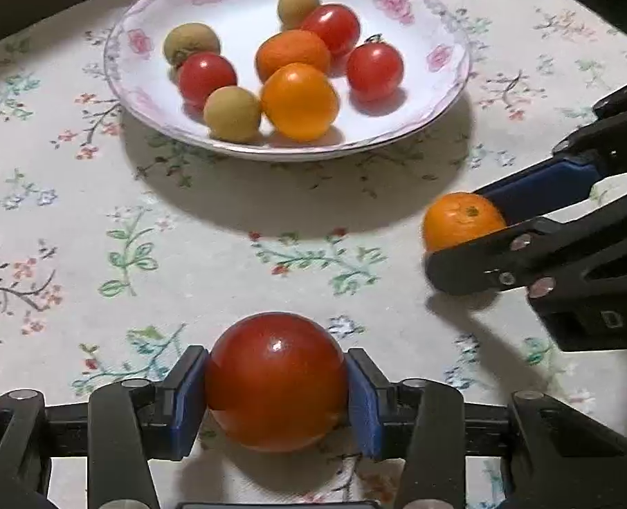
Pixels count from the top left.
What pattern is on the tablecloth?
Small flowers and leafy sprigs
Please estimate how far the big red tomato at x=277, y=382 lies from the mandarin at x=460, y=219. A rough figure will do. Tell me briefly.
roughly 4 inches
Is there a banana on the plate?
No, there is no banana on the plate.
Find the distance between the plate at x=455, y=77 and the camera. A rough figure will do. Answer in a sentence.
I'd say 9 inches.
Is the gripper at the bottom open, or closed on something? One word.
Closed
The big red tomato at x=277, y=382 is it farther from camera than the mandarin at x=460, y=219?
no
